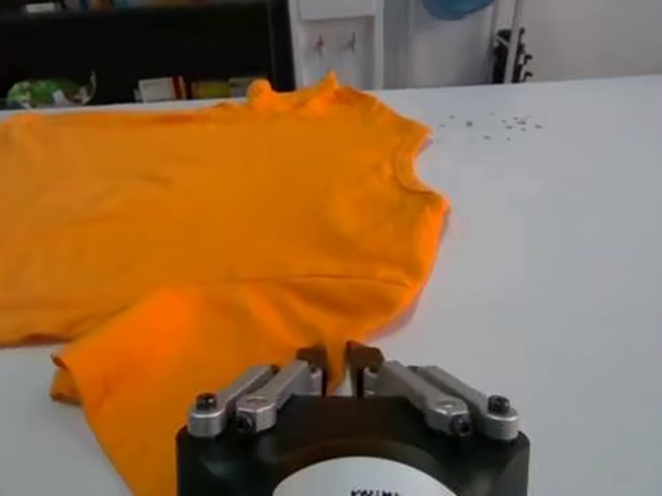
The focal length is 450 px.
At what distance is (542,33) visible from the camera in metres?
1.72

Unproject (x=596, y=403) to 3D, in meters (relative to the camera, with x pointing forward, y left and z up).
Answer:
(0.204, -0.120, -0.070)

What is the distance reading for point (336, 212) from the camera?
1.154 ft

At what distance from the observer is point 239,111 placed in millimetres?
561

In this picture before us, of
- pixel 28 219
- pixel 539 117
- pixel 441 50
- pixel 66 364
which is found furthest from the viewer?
pixel 441 50

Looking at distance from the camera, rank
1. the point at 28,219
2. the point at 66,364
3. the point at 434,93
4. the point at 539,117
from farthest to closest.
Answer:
the point at 434,93, the point at 539,117, the point at 28,219, the point at 66,364

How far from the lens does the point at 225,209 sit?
372 mm

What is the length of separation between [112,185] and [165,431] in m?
0.27

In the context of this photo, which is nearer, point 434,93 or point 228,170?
point 228,170

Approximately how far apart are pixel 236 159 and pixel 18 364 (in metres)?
0.27

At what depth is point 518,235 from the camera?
31.8cm

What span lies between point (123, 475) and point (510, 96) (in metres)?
0.57

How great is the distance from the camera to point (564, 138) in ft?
1.48

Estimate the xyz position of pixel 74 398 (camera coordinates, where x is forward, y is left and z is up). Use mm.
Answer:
(216, 127, -75)

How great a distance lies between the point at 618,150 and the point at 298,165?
0.30m

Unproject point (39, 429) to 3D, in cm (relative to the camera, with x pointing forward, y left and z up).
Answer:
(20.5, 13.8, -8.6)

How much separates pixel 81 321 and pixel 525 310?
0.26m

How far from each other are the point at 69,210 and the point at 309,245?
22.2cm

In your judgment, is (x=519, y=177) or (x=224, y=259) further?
(x=519, y=177)

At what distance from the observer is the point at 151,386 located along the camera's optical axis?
0.800 ft

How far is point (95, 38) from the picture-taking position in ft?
5.76

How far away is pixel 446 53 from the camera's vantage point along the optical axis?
1.76 metres

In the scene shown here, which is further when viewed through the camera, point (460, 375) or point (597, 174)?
point (597, 174)
